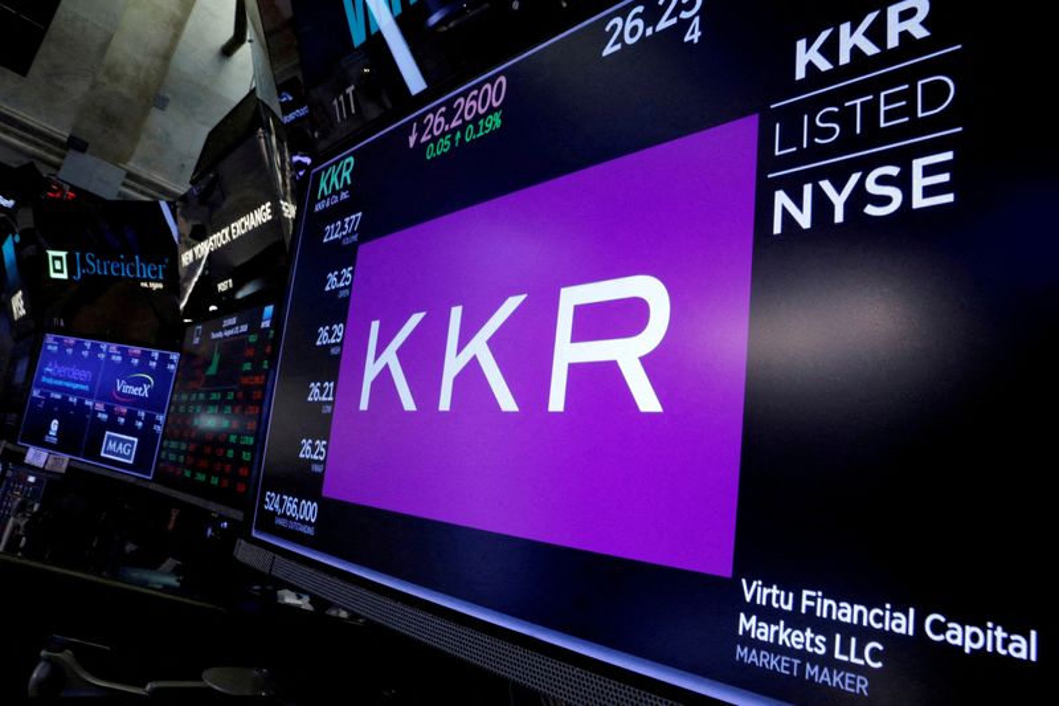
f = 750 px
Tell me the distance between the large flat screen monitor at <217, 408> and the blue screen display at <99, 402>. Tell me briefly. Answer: Somewhere around 0.92m.
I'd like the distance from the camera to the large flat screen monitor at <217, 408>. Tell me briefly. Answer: It's 2.24m away.
